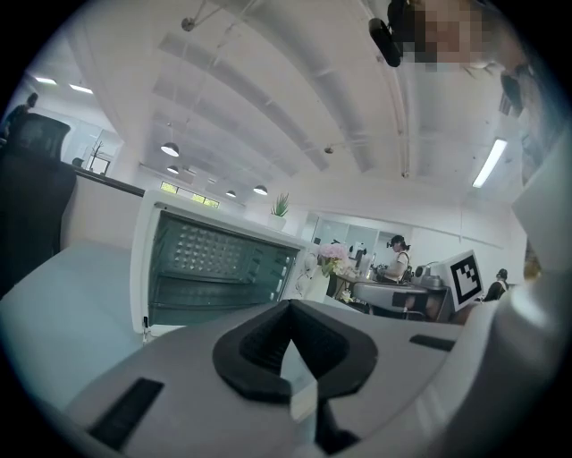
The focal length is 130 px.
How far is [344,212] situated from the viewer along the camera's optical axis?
3.50 meters

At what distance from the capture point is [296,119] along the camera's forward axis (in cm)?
250.4

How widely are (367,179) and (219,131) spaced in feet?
14.13

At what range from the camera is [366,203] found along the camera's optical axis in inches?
125.28

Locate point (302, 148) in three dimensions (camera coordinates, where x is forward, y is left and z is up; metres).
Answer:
(3.332, -0.396, 2.289)

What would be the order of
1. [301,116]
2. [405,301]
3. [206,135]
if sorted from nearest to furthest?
[405,301] < [301,116] < [206,135]

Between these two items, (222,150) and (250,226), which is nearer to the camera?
(250,226)

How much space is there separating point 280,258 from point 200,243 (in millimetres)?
269

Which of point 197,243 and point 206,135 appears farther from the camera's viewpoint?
point 206,135

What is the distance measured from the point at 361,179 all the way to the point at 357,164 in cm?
45.7

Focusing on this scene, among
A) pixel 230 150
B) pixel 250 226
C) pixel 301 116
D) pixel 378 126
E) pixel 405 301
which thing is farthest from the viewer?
pixel 230 150

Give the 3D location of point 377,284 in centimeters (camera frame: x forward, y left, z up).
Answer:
(15.7, -12.2, -7.3)

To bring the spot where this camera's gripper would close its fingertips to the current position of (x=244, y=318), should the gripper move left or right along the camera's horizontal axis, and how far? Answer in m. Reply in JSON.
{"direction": "left", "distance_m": 0.035}

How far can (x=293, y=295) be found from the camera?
1.204 ft

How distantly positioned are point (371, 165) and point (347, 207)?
1.33 m

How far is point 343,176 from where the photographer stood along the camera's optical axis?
3691 mm

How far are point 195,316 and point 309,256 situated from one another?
1.054 feet

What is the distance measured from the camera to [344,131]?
7.675ft

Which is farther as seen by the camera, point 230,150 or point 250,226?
point 230,150

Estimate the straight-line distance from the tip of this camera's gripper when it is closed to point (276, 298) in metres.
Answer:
0.30

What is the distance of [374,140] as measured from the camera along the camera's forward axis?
7.430 ft

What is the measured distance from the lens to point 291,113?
2352 millimetres

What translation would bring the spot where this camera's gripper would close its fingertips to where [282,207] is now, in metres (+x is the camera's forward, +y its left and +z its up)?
(0.339, 0.025, 0.133)

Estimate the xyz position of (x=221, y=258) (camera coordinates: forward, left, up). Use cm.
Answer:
(45.1, 24.0, -9.9)

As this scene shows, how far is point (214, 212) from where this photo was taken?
0.653 ft

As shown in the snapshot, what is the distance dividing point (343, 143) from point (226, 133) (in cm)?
306.3

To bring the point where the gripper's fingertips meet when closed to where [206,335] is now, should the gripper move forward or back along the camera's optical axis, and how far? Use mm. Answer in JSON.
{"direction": "back", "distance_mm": 59}
